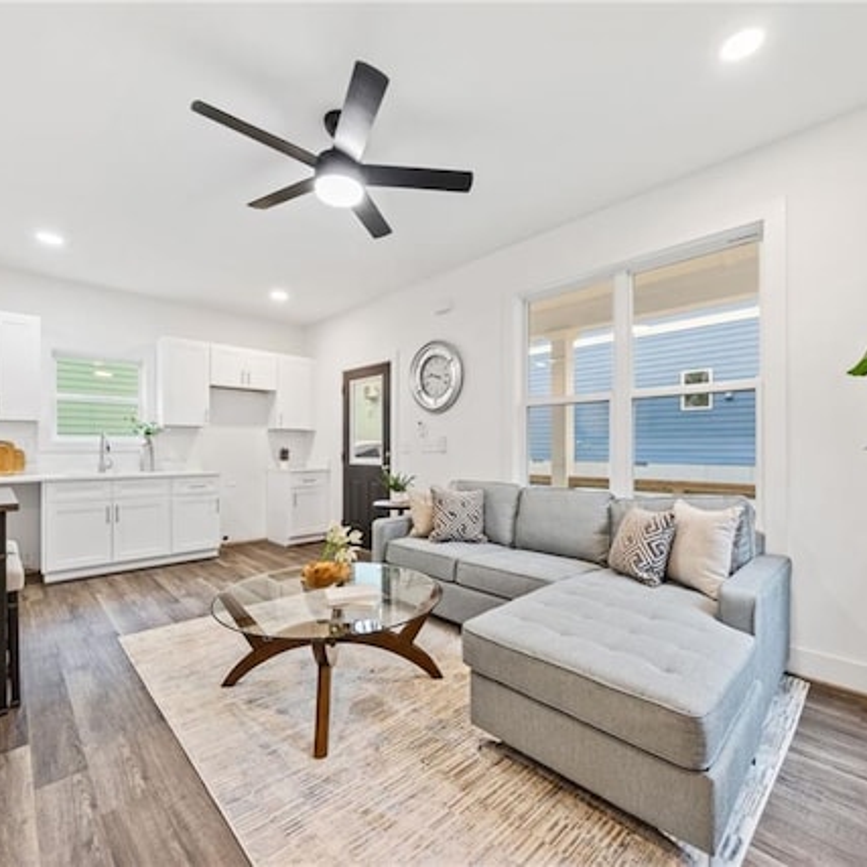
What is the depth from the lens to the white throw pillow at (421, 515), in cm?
359.6
